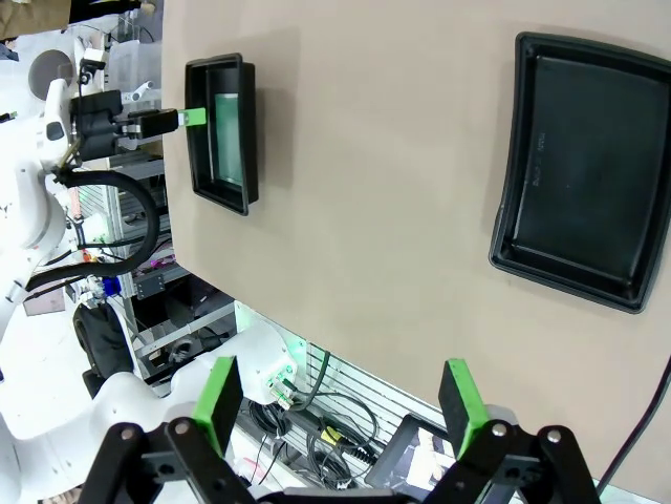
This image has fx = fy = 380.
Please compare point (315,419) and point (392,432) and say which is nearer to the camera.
point (392,432)
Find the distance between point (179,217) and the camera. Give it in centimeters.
67.1 cm
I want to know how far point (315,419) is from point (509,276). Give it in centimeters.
61.8 cm
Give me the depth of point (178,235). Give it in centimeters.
69.3 cm
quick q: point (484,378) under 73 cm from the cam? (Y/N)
Y
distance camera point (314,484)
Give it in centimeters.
93.1 cm
